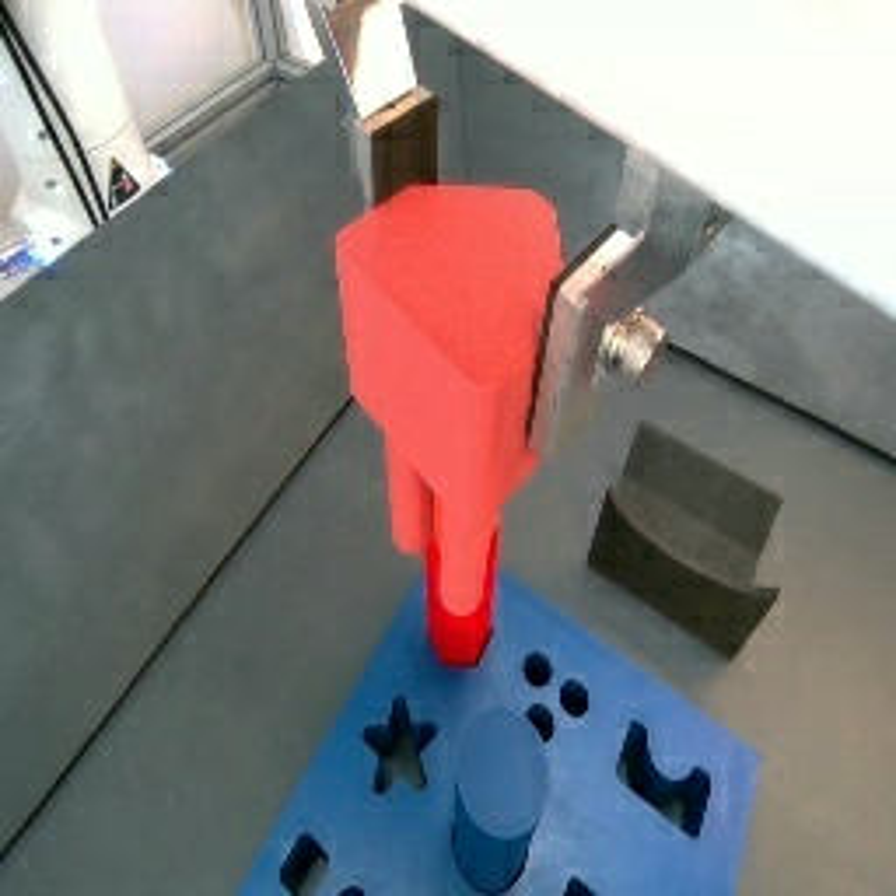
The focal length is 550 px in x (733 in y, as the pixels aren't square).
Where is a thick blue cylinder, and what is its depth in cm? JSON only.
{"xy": [502, 764], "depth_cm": 23.4}
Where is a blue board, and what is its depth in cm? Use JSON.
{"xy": [649, 796], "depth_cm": 35.1}
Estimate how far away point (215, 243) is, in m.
0.461
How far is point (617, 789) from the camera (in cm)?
32.2
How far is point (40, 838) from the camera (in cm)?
35.7
